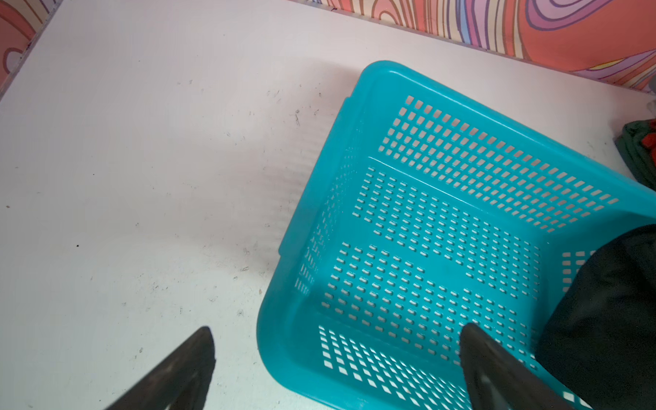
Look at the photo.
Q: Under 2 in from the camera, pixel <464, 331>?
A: No
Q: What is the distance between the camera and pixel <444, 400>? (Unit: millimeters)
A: It's 189 mm away.
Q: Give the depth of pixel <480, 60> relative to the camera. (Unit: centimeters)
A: Close to 43.1 cm.
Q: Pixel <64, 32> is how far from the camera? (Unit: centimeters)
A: The camera is 30.1 cm from pixel <64, 32>.
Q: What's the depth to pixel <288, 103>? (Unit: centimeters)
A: I'd estimate 32.8 cm.
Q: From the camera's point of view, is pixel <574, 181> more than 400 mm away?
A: No
